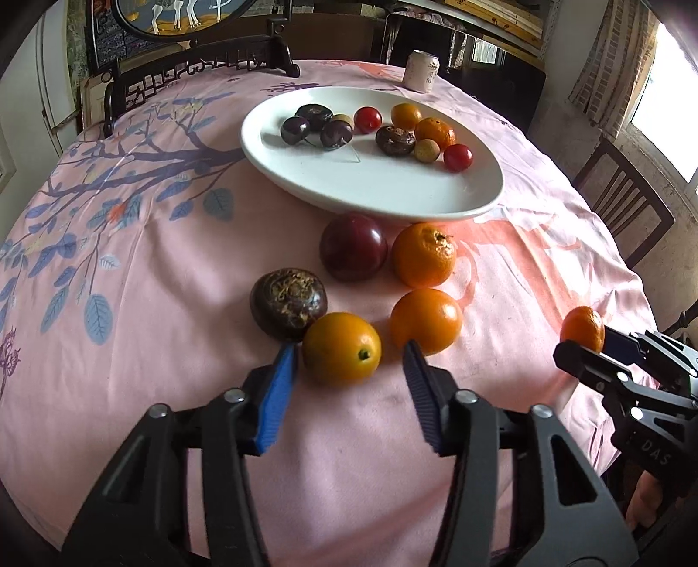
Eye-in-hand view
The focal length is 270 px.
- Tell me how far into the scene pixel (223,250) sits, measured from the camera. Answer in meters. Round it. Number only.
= 0.16
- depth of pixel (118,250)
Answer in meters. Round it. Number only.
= 0.15
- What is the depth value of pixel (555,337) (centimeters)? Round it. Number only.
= 16
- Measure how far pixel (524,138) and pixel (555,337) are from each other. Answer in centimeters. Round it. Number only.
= 41
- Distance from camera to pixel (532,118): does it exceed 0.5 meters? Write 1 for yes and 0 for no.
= 1
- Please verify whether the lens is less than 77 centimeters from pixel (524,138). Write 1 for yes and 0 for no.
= 1
